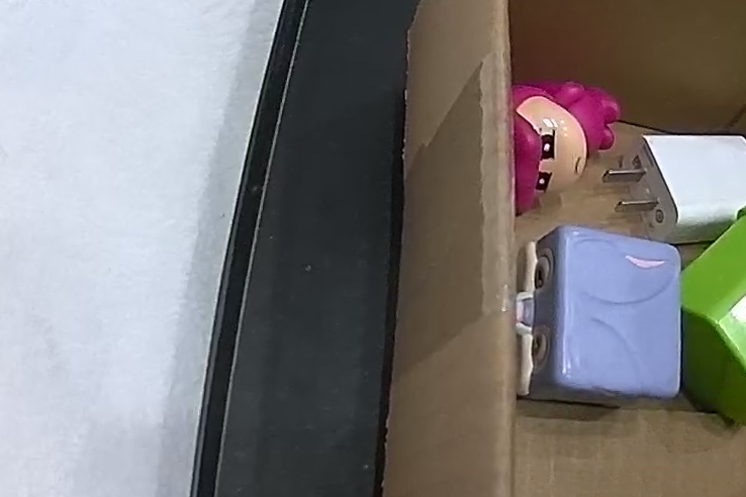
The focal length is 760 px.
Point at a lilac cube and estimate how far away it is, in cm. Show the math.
Location: (605, 325)
Edges: (600, 230), (600, 403)
Apparent size = 403 − 230 = 173 px
True size ≈ 4.5 cm
Depth = focal length × true size ÷ apparent size = 760 × 4.5 ÷ 173 = 19.8 cm
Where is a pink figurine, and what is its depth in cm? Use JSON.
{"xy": [550, 146], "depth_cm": 21.3}
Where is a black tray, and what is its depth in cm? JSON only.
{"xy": [298, 242], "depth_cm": 22.5}
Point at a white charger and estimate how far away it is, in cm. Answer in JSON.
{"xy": [706, 174], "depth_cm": 23.7}
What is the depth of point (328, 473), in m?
0.207
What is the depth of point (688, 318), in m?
0.208
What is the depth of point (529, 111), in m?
0.210
